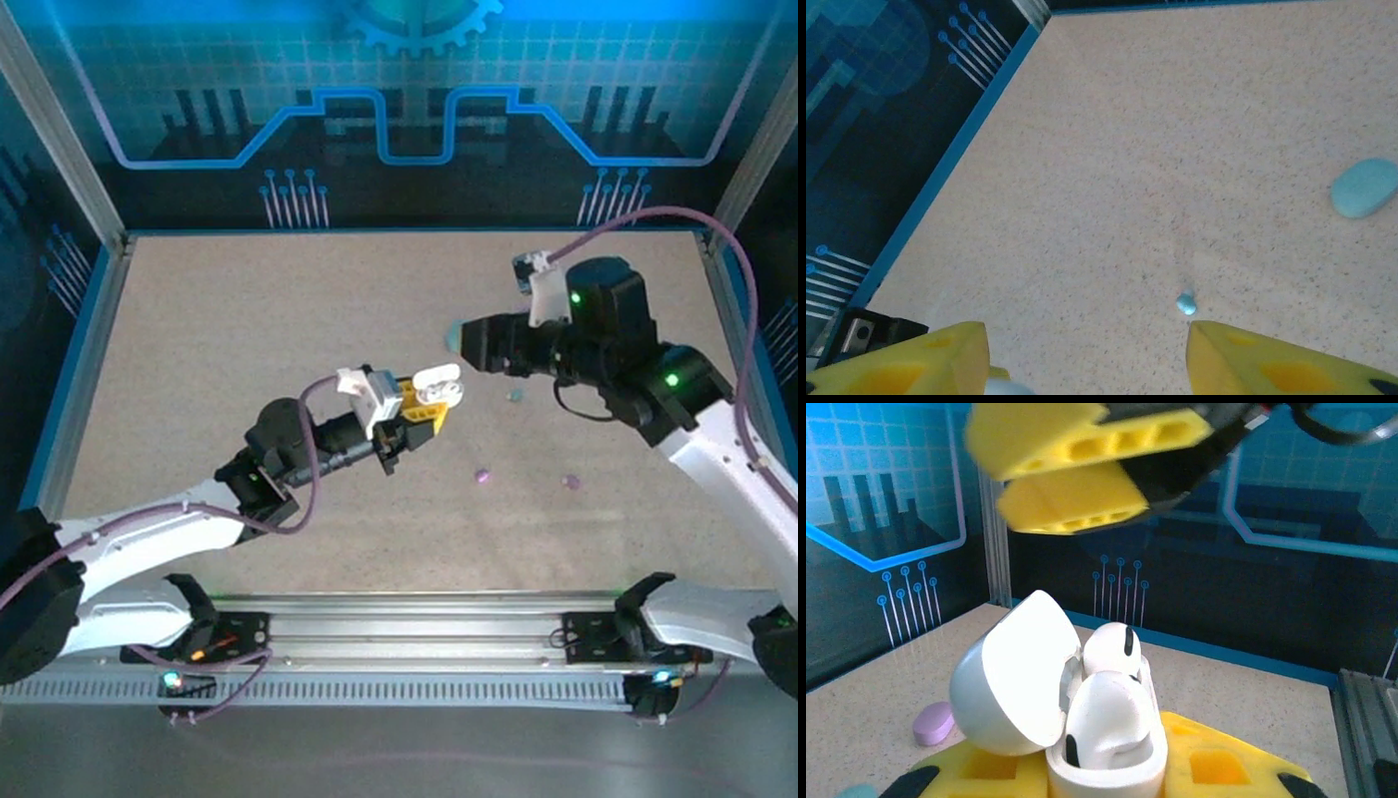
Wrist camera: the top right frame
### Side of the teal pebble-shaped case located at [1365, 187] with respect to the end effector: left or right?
right

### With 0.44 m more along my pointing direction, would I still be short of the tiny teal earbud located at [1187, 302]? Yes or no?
no

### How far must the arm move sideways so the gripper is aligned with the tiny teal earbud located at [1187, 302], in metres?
right: 0.105 m

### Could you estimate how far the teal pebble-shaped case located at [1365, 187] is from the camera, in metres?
0.352 m

